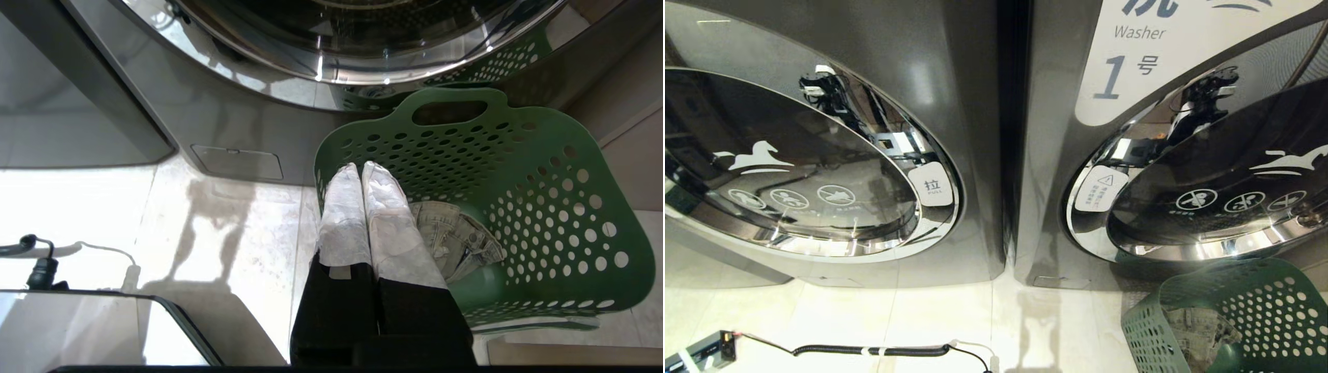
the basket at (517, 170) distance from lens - 0.57 m
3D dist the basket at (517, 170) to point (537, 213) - 0.08 m
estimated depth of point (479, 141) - 0.52 m
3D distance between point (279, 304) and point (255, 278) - 0.07 m
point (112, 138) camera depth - 0.64 m
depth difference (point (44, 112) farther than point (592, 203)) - 0.11 m
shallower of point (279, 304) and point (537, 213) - point (537, 213)
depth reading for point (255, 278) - 0.66 m
